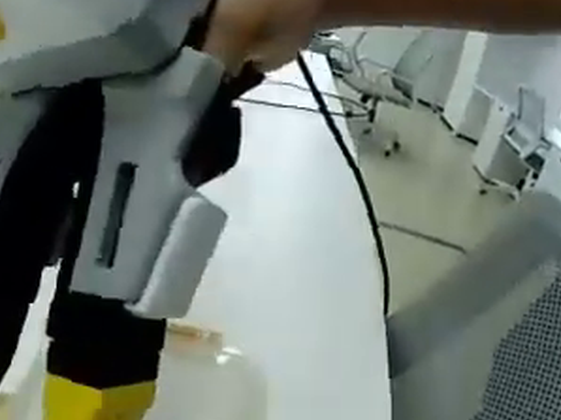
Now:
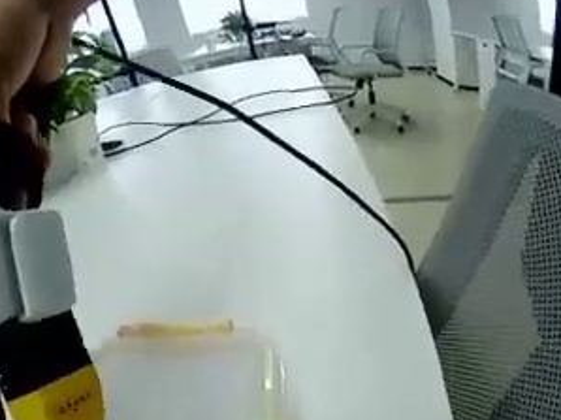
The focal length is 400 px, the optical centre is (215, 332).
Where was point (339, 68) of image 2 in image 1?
[352, 78]
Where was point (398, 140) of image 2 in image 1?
[382, 162]
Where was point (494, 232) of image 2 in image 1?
[481, 319]
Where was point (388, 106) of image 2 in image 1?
[384, 128]
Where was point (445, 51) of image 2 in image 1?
[458, 98]
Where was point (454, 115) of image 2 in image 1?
[443, 158]
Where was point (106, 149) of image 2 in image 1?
hidden
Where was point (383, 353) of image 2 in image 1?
[348, 396]
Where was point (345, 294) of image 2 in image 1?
[323, 326]
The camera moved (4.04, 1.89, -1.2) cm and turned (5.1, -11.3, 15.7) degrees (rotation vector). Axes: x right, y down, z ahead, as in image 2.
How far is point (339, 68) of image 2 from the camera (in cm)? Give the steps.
Match in image 1: (352, 78)
Lens distortion: too large to triangulate
Depth by eye ≈ 229.3 cm
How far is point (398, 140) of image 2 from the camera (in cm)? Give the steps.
Match in image 1: (382, 162)
Lens distortion: too large to triangulate
Depth by eye ≈ 240.3 cm
